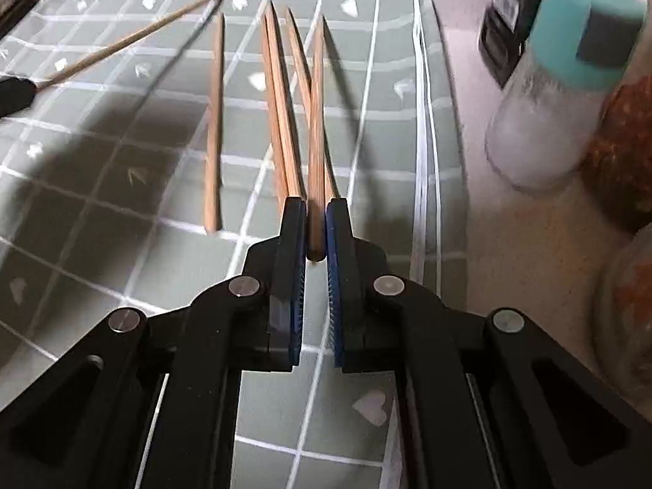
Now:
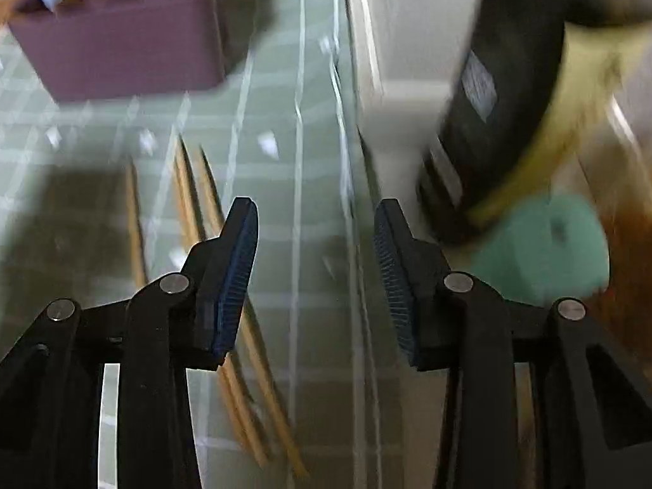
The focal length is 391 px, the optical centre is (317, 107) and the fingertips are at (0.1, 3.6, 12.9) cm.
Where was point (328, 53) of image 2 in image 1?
out of view
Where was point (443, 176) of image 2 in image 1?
[502, 11]
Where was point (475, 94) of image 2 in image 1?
out of view
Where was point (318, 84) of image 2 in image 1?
out of view
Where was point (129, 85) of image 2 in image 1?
out of view
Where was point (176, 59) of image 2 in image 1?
out of view
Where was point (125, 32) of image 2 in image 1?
out of view
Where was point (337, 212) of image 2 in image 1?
[408, 50]
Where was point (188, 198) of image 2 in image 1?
[272, 39]
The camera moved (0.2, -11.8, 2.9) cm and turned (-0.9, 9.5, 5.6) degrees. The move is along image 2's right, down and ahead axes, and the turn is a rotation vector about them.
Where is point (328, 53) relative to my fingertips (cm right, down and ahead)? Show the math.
Match in image 1: out of view, so can't triangulate
Estimated depth ≈ 33.6 cm
Right of the camera = (x - centre x) · depth / focal length = (328 - 317) · 33.6 / 391 = 0.9 cm
Down from the camera = (y - centre y) · depth / focal length = (53 - 107) · 33.6 / 391 = -4.6 cm
From the fingertips = (right, down, depth) - fingertips = (0.9, -4.6, 33.6) - (0.1, 3.6, 12.9) = (0.8, -8.2, 20.7) cm
Between the fingers? no
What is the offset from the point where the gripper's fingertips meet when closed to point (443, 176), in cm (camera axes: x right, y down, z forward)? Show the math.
Match in image 1: (502, 11)
Lens distortion: too large to triangulate
Estimated depth ≈ 22.1 cm
Right of the camera ≈ 7.5 cm
Down from the camera ≈ 4.1 cm
From the fingertips = (right, down, depth) - fingertips = (7.5, 4.1, 22.1) - (0.1, 3.6, 12.9) = (7.4, 0.5, 9.2) cm
Between the fingers? no
